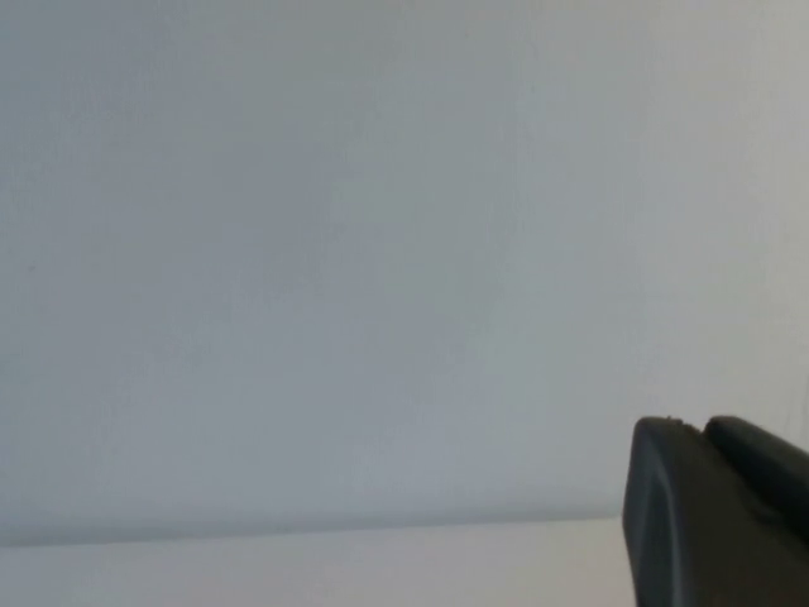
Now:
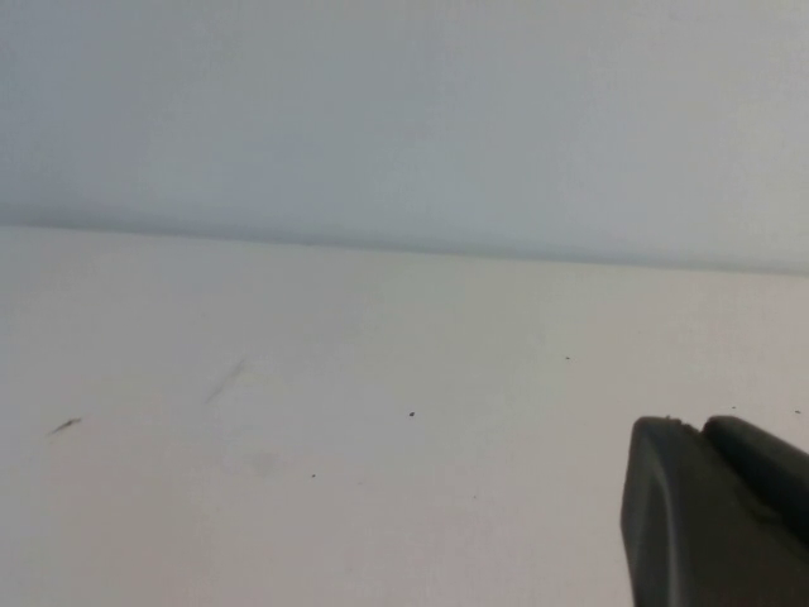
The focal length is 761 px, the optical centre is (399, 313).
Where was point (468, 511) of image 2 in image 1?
out of view
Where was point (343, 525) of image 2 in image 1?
out of view
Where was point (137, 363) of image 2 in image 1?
out of view
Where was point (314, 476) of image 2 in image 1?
out of view
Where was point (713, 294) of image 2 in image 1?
hidden
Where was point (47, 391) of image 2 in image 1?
out of view
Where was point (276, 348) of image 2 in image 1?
out of view
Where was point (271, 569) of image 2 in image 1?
out of view
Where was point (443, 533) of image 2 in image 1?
out of view
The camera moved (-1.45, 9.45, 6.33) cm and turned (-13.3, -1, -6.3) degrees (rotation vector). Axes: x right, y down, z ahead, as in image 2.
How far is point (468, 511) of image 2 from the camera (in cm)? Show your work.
In image 1: out of view, so can't triangulate
Depth by eye ≈ 46.1 cm
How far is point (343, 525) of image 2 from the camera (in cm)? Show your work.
In image 1: out of view, so can't triangulate
Depth by eye ≈ 45.0 cm
